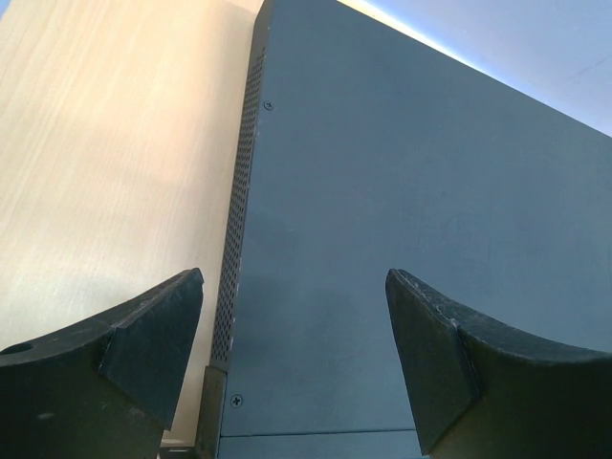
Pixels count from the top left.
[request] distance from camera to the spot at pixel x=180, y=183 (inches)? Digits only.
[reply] 8.8
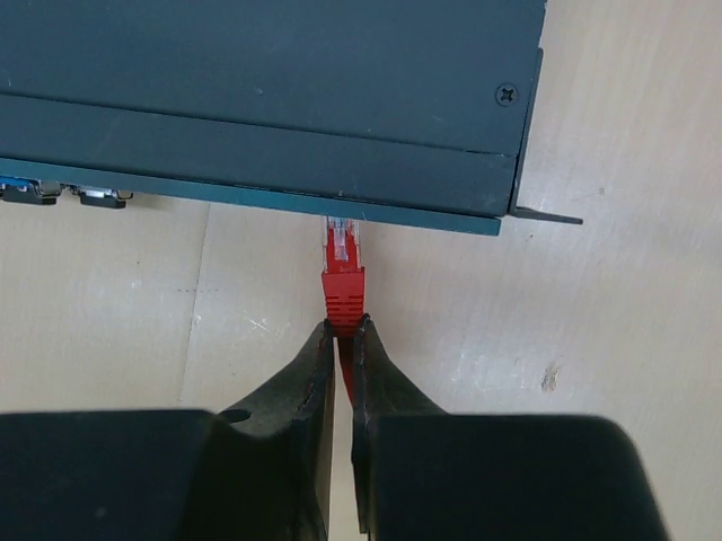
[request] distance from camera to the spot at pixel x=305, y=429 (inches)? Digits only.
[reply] 2.5
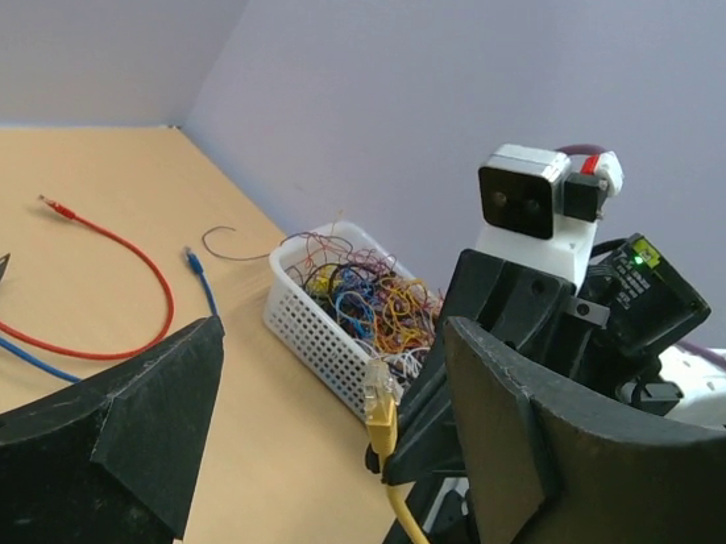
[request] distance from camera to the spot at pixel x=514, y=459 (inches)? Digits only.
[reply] 3.4
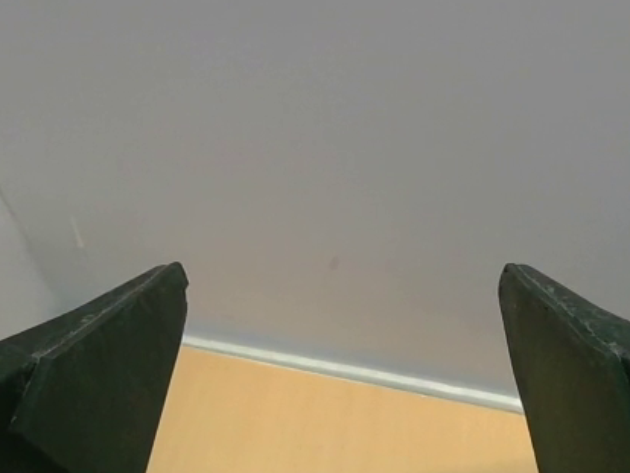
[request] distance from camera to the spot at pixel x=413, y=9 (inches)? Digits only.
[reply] 9.0
